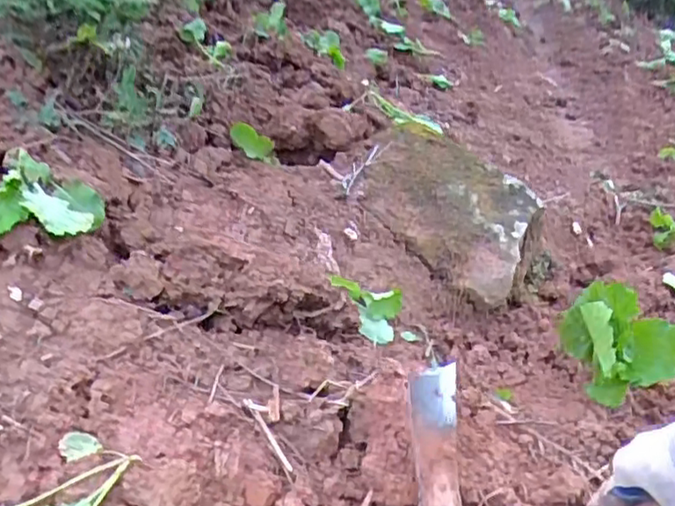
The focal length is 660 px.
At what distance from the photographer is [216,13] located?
1.76m

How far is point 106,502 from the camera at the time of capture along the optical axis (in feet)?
1.99

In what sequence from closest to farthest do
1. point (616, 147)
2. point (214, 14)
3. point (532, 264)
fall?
point (532, 264) → point (214, 14) → point (616, 147)

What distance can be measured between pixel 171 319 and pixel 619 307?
1.856 feet

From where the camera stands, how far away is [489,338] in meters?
1.02

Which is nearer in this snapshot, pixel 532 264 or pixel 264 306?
pixel 264 306

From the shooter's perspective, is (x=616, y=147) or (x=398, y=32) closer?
(x=398, y=32)

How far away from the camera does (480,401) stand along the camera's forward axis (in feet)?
2.72

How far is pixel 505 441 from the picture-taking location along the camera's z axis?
78.0 cm

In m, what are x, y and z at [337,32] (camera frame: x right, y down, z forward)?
(-0.001, -0.631, 1.904)

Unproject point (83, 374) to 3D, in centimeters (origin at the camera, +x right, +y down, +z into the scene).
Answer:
(-25.8, 12.4, 68.7)

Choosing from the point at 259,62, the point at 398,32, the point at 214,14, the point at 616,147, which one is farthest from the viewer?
the point at 616,147

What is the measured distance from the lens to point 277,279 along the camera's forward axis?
2.632ft

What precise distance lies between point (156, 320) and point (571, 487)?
0.49 metres

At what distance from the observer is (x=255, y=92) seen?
4.455 ft

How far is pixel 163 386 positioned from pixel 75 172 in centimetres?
30.1

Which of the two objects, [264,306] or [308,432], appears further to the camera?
[264,306]

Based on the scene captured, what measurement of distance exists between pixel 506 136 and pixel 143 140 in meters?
1.13

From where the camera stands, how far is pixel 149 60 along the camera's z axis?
4.340ft

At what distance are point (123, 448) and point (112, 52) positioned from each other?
567mm

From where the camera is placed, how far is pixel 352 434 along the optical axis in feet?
2.39

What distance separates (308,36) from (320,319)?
118.7 cm

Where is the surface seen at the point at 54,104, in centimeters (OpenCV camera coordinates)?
(-40.3, -21.2, 96.8)
